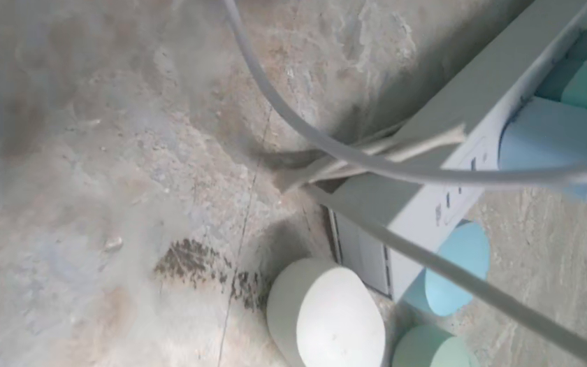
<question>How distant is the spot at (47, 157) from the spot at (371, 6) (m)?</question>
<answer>0.160 m</answer>
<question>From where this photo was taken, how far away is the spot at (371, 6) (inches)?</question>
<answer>8.9 in</answer>
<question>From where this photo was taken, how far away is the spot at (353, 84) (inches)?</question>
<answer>8.8 in</answer>
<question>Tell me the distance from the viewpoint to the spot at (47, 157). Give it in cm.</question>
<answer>14.1 cm</answer>
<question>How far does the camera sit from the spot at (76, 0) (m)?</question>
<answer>0.140 m</answer>
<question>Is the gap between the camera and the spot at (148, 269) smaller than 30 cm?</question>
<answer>yes</answer>
